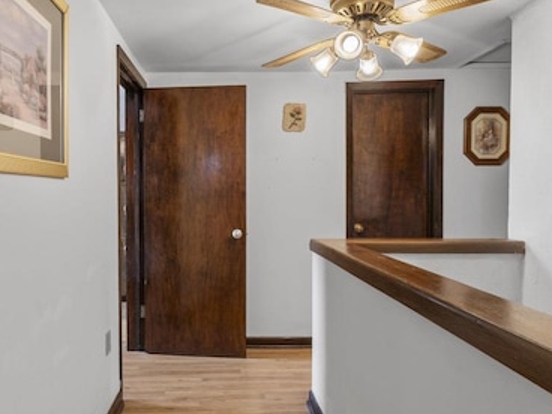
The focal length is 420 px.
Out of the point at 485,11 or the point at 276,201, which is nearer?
the point at 485,11

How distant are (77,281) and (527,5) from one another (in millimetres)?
2572

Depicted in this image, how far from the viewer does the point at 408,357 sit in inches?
47.4

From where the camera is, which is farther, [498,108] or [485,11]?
[498,108]

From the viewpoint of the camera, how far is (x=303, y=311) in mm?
3450

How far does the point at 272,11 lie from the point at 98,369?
78.2 inches

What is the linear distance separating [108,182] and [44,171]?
35.5 inches

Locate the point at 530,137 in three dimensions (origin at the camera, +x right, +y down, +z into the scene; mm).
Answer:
(1305, -369, 2429)

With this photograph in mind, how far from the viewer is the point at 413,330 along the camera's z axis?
3.87 ft

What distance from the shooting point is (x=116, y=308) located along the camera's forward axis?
2271 millimetres

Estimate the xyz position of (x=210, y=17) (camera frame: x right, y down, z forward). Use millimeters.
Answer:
(-358, -1015, 2203)

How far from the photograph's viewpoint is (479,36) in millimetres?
2764

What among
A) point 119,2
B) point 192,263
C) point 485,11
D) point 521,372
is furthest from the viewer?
point 192,263

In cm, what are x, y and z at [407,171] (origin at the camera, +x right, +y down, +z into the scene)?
(102, -29, 356)

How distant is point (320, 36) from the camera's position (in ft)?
8.52

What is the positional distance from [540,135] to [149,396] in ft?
8.40

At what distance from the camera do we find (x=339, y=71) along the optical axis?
340 cm

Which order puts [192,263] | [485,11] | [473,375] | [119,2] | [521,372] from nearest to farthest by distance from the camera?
[521,372] < [473,375] < [119,2] < [485,11] < [192,263]

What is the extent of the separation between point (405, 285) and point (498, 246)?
1522mm

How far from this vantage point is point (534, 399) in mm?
749

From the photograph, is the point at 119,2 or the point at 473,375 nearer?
the point at 473,375

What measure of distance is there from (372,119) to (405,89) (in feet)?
1.11

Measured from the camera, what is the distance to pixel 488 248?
244cm
